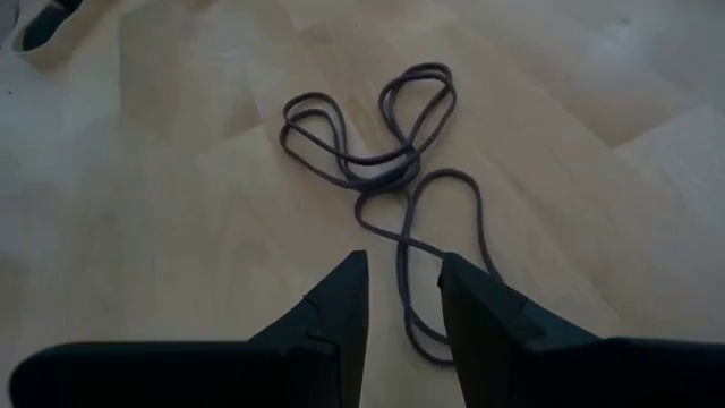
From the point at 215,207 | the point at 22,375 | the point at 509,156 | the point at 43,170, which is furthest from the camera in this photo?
the point at 43,170

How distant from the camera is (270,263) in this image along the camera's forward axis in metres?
0.16

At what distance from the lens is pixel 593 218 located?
13.5 centimetres

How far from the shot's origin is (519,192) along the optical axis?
0.484 ft

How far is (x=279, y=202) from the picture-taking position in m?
0.17

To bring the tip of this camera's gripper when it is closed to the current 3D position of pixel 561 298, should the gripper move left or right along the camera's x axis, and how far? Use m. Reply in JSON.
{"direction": "right", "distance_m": 0.056}

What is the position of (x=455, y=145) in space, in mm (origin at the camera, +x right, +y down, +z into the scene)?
(41, -27, 167)

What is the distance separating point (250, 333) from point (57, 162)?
0.626 ft

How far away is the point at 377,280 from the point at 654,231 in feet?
0.33

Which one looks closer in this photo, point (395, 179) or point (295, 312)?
point (295, 312)

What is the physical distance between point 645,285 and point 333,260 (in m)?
0.11

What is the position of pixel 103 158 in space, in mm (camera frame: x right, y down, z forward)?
(-160, -29, 222)

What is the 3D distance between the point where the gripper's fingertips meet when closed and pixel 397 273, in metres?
0.03

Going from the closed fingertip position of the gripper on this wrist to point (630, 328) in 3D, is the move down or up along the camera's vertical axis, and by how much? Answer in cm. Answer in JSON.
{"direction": "down", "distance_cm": 2.0}

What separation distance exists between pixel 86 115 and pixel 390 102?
0.708 feet

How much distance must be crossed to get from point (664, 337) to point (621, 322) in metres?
0.01

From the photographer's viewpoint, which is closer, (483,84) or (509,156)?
(509,156)

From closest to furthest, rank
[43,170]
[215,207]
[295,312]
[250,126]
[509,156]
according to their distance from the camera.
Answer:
[295,312] → [509,156] → [215,207] → [250,126] → [43,170]

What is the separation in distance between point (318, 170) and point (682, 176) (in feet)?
0.48

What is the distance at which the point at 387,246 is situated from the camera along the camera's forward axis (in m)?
0.15

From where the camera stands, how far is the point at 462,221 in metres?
0.15

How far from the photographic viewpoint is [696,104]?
0.15 m

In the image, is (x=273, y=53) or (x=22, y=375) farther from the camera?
(x=273, y=53)

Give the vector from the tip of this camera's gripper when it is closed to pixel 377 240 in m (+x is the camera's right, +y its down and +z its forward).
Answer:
(-0.006, -0.004, 0.042)

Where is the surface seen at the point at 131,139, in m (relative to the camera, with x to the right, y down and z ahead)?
(-0.145, -0.041, 0.225)

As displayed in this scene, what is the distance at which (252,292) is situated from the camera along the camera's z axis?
0.496 ft

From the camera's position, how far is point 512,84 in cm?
17.8
